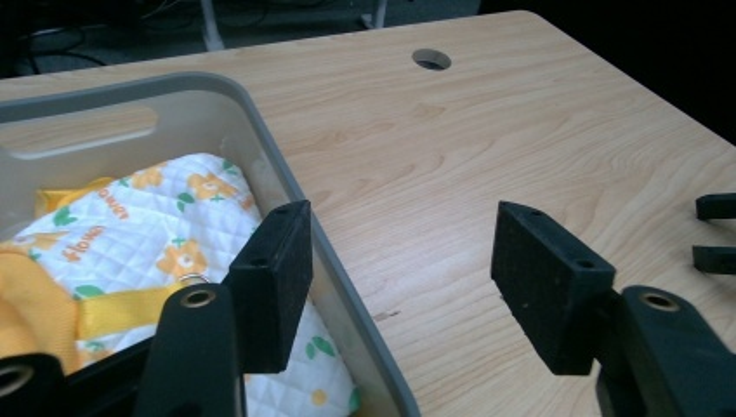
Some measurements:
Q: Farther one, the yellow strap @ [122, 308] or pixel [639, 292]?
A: yellow strap @ [122, 308]
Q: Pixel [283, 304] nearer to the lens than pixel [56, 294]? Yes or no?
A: Yes
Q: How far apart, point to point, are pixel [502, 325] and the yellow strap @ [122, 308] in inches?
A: 9.1
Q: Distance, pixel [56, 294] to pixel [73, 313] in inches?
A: 0.5
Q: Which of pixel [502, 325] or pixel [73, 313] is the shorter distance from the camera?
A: pixel [73, 313]
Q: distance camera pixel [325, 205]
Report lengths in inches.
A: 11.9
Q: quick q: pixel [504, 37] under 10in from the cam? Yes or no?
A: No
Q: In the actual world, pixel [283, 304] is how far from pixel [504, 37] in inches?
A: 22.1
